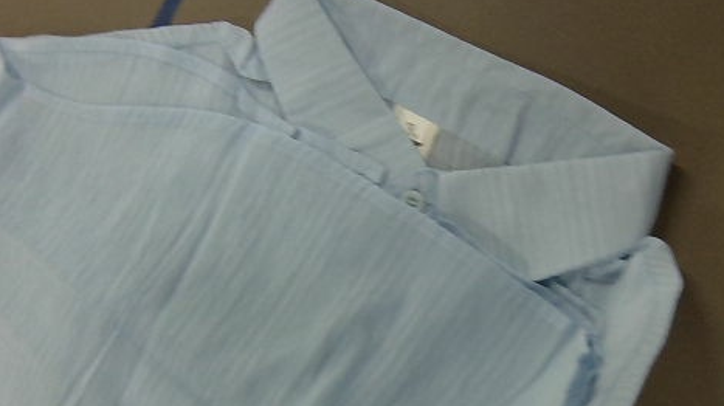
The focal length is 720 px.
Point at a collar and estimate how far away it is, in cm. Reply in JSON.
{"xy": [561, 192], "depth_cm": 32.7}
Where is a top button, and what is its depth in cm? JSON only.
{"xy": [414, 197], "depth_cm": 34.6}
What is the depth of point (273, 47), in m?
0.367
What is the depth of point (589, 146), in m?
0.323
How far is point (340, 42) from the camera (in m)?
0.356
